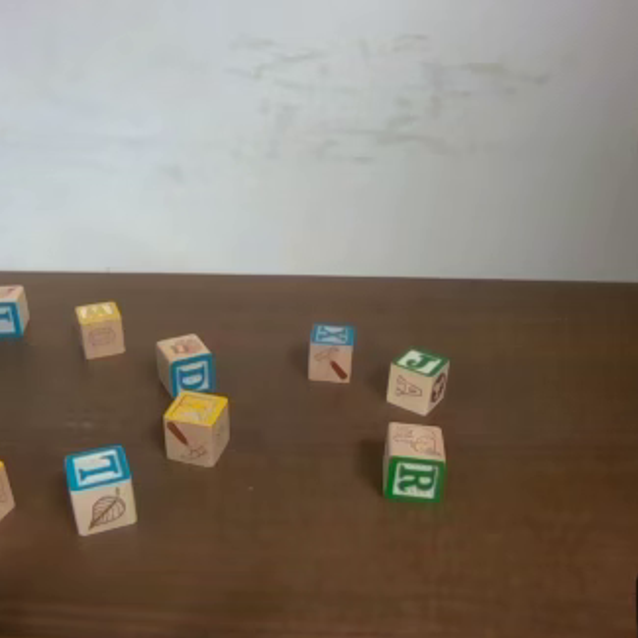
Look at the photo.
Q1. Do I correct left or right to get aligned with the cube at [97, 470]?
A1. Left

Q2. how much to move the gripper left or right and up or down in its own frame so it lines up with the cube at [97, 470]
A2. 9.3 cm left; 11.8 cm down

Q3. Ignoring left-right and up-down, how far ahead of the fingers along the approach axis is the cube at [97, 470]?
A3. 19.7 cm

